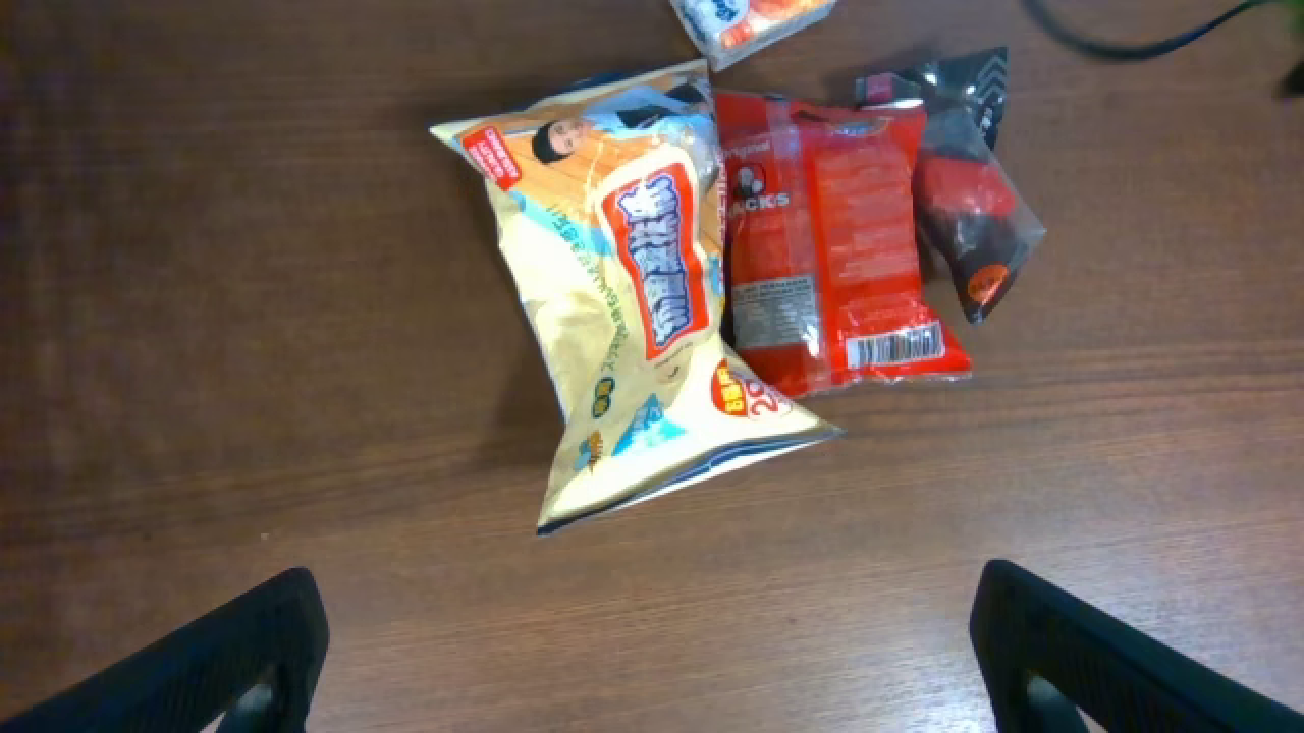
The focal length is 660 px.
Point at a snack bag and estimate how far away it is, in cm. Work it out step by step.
Pixel: (600, 161)
Edge pixels: (584, 91), (688, 483)
Size in pixels = √((688 - 584)² + (483 - 91)²) = 406 px
Real size ≈ 18.0 cm
Depth = focal length · real size / size in pixels = 660 · 18.0 / 406 = 29.3 cm
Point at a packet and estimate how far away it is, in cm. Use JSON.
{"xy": [981, 224], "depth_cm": 32.9}
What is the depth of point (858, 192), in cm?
30.1
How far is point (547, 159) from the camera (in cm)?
28.4
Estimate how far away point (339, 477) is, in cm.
31.2
